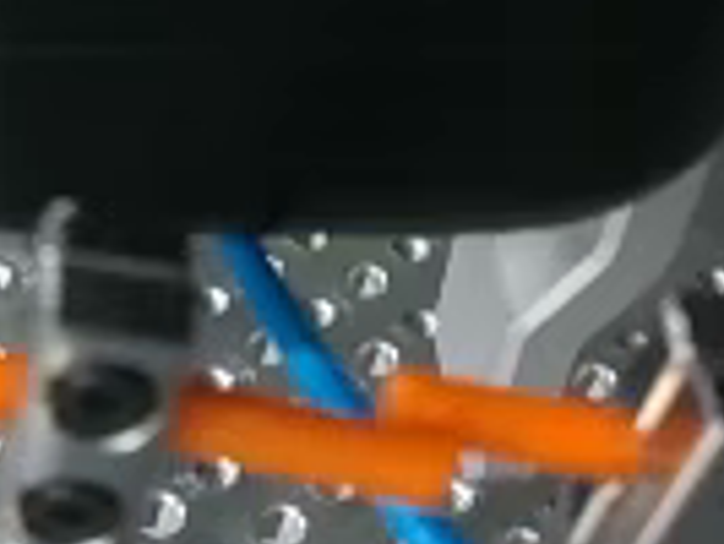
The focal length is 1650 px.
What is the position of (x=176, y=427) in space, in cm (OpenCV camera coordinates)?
(-0.7, 0.6, 6.1)

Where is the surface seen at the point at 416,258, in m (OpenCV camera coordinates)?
(0.010, -0.003, 0.324)

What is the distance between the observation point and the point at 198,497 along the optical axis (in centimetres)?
26.9

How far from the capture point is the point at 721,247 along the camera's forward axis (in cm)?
34.7

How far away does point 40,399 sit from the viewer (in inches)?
2.29

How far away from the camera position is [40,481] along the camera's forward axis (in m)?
0.061

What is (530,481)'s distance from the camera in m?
0.290

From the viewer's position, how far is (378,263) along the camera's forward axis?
32.0 cm

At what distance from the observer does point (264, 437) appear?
6.5 cm

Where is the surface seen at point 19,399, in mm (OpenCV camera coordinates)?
(-12, 5, 59)

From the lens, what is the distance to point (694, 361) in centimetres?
6.4

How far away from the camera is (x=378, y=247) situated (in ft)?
1.060
